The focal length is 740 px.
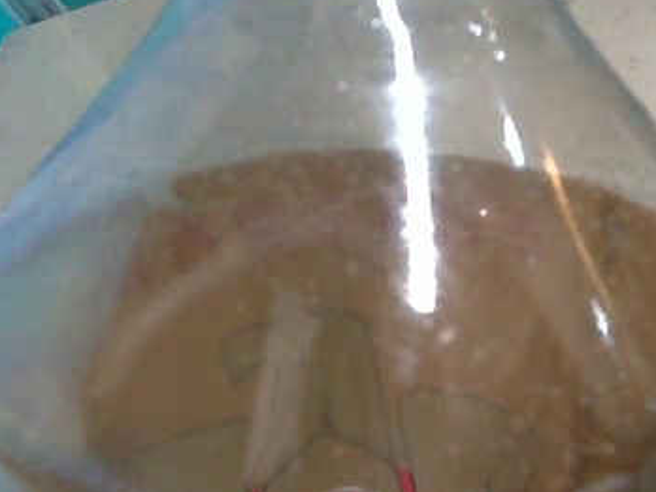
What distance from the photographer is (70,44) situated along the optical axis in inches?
26.39

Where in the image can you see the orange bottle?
[377, 357]

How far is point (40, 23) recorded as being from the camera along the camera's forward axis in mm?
735

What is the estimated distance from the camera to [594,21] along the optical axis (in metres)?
0.40

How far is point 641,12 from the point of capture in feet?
1.26

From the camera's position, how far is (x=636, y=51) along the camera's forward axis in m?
0.37

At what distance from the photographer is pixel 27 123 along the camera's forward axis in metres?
0.60
